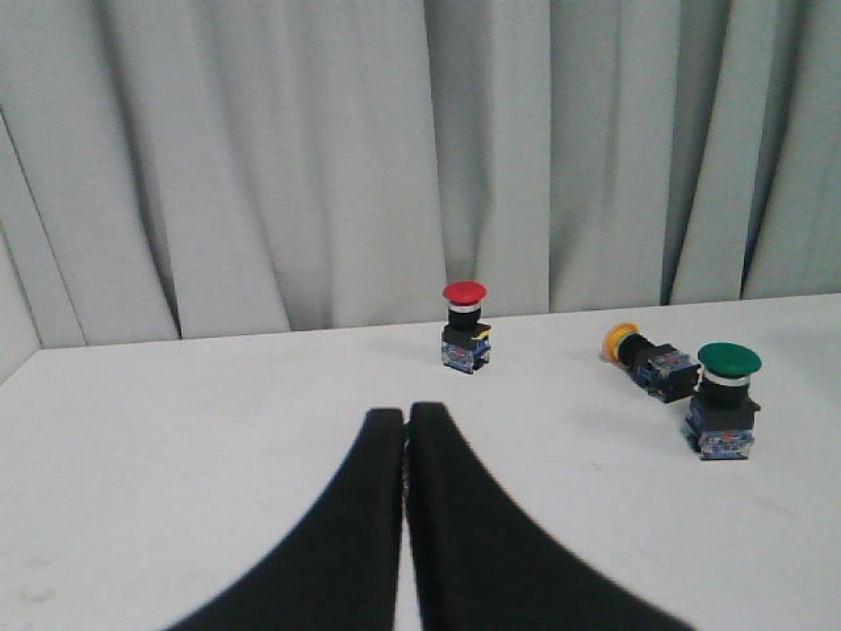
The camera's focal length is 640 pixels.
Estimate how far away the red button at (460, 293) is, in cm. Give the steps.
Actual size ≈ 3.8 cm
Edges: (443, 293), (486, 293)
Size in pixels = 486 − 443 = 43 px
Distance = focal length × actual size / size in pixels = 640 × 3.8 / 43 = 56.6 cm
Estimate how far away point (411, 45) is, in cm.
56.6
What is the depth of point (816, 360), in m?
0.568
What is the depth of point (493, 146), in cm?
60.0
